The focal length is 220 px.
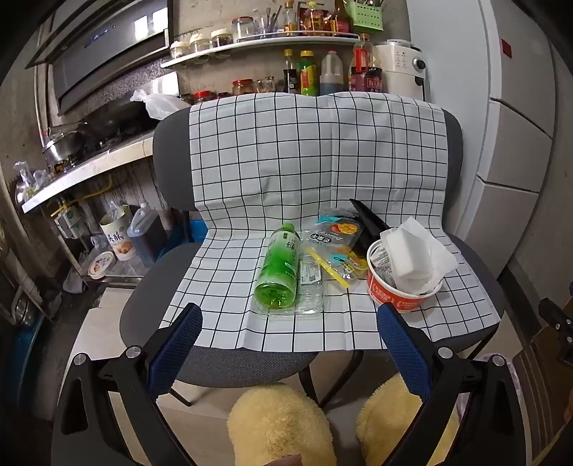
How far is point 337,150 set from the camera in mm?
467

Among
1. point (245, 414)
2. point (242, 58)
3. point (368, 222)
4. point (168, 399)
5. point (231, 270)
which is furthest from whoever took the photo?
point (242, 58)

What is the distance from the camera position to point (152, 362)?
6.1 centimetres

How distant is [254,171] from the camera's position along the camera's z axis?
48.1 cm

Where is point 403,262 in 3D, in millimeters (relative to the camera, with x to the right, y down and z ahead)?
(163, 26, 284)

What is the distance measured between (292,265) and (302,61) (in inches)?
31.75

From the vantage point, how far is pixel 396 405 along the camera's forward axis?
0.824ft

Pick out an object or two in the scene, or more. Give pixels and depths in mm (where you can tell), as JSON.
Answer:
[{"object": "yellow strip", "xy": [330, 269], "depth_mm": 385}, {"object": "red-and-white paper bowl", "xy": [399, 295], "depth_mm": 291}, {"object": "clear plastic tray", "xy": [308, 301]}, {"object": "green plastic tea bottle", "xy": [279, 267], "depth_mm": 362}, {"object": "grey fabric office chair", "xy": [251, 362], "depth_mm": 301}, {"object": "white black-gridded cloth", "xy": [308, 151], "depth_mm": 463}]

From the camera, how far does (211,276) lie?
45.9 cm

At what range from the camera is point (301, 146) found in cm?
45.7

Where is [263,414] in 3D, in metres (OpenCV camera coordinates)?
(-0.038, 0.253, 0.256)

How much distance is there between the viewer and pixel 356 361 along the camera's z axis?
336mm

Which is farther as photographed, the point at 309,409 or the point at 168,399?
the point at 168,399

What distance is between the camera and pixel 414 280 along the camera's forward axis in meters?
0.30

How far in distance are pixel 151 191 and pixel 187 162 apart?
78.4 centimetres

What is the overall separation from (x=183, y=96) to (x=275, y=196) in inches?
28.00

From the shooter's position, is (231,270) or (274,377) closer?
(274,377)

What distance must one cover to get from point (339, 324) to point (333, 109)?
0.45 m
